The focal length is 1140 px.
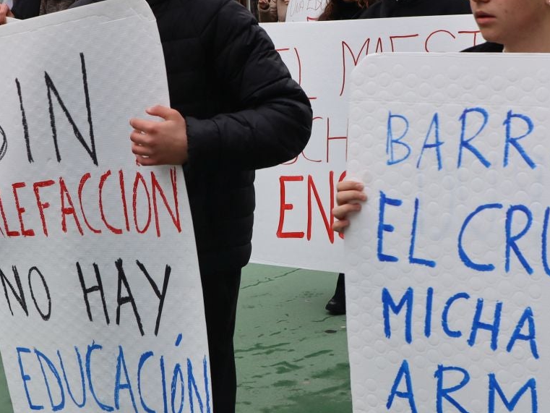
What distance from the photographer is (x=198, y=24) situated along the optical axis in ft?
8.94

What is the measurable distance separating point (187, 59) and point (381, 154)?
733mm

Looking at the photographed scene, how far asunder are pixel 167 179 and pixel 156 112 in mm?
157

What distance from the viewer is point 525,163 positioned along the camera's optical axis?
204 cm

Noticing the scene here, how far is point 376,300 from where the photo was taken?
2.20 m

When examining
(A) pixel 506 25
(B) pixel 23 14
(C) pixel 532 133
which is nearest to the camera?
(C) pixel 532 133

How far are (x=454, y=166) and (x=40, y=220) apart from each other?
1084 millimetres

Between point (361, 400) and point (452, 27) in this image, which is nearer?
point (361, 400)

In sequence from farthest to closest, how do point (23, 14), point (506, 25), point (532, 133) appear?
point (23, 14) > point (506, 25) > point (532, 133)

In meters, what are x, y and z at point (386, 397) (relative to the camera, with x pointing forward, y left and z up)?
(2.22, -0.22, -0.37)

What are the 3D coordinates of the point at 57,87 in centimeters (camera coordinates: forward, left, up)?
(260, 49, 27)

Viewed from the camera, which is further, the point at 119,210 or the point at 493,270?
the point at 119,210

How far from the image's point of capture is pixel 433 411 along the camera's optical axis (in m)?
2.17

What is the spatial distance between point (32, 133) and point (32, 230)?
0.24 metres

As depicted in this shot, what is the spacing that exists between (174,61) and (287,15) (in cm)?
534

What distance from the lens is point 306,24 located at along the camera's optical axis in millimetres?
4929

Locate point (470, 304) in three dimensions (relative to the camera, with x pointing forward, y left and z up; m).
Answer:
(2.11, -0.36, -0.18)

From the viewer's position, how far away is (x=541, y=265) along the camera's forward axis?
2.03m

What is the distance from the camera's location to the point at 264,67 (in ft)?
8.89

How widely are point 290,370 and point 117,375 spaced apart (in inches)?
82.3

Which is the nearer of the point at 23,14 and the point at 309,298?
the point at 23,14

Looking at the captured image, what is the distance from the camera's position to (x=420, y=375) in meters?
2.18

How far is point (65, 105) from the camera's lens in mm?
2603
